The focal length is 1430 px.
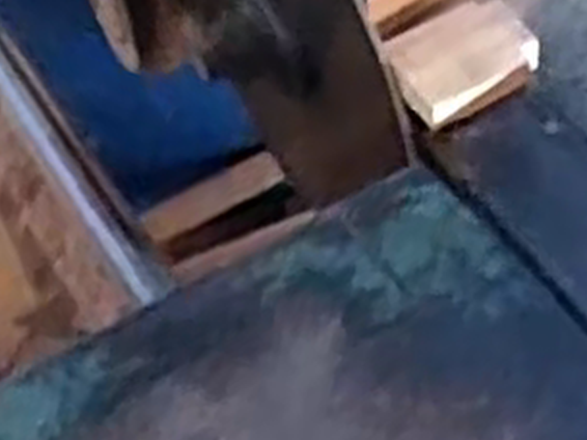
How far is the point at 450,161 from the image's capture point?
24.96 inches

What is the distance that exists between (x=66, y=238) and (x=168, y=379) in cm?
18.8

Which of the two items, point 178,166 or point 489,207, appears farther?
point 178,166

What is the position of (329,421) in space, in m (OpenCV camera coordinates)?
(0.014, 0.079, 0.561)

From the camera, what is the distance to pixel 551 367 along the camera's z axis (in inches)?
22.31

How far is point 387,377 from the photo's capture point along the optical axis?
57.2cm

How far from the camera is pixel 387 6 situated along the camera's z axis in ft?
2.188

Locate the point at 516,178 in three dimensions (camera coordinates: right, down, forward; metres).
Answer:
(0.098, -0.018, 0.623)

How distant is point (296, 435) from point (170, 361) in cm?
6.4

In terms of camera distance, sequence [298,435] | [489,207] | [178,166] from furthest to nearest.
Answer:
1. [178,166]
2. [489,207]
3. [298,435]

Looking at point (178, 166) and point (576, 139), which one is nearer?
point (576, 139)

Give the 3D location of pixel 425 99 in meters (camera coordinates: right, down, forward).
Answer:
(0.059, -0.054, 0.643)

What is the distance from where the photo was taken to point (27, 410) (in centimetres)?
58.2

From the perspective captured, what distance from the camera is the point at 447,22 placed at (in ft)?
2.160

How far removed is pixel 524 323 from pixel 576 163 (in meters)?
0.086

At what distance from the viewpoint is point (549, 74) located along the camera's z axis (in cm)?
65.9

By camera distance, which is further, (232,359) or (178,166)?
(178,166)

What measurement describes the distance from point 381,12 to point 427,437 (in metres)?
0.213

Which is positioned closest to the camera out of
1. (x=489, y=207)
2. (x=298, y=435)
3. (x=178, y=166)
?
(x=298, y=435)

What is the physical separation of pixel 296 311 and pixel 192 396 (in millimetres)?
56

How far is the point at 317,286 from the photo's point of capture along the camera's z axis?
60.4 centimetres

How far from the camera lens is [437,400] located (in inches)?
22.19

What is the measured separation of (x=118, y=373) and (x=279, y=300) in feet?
0.233
